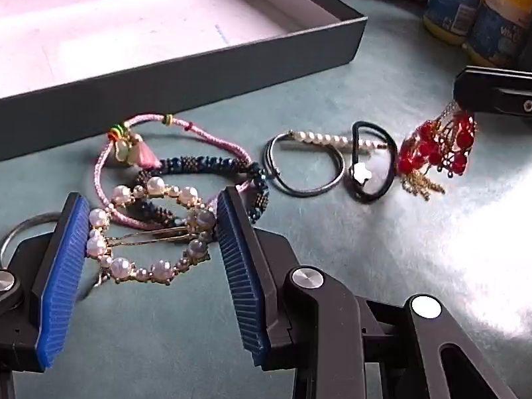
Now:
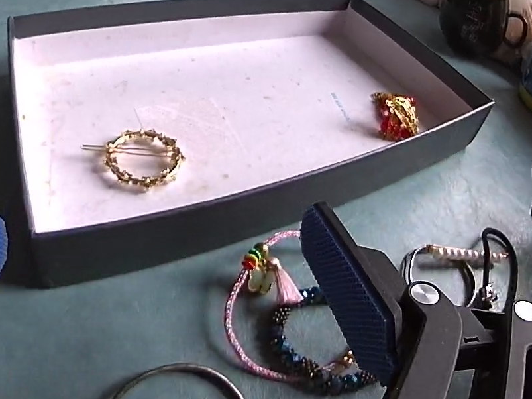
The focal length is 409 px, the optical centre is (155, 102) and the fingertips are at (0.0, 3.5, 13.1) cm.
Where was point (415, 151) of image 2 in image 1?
[274, 55]
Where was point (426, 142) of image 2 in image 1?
[284, 47]
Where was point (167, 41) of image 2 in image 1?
out of view
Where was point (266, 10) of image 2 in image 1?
out of view
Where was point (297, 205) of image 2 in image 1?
[164, 99]
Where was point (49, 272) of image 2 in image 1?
out of view
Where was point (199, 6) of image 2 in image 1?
out of view
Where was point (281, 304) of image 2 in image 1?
[142, 168]
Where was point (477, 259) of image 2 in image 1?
[346, 145]
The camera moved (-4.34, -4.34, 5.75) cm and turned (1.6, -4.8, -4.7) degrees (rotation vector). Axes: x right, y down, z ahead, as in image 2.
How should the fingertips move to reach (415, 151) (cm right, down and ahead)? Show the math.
Match in image 1: (274, 55)
Lens distortion: too large to triangulate
Depth ≈ 19.2 cm
Right of the camera ≈ 14.3 cm
Down from the camera ≈ 2.7 cm
From the fingertips = (right, down, depth) - fingertips = (14.3, 2.7, 19.2) - (0.0, 3.5, 13.1) = (14.3, -0.8, 6.1) cm
Between the fingers? no
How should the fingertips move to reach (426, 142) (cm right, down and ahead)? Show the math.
Match in image 1: (284, 47)
Lens distortion: too large to triangulate
Depth ≈ 19.1 cm
Right of the camera ≈ 15.1 cm
Down from the camera ≈ 2.2 cm
From the fingertips = (right, down, depth) - fingertips = (15.1, 2.2, 19.1) - (0.0, 3.5, 13.1) = (15.1, -1.3, 6.0) cm
Between the fingers? no
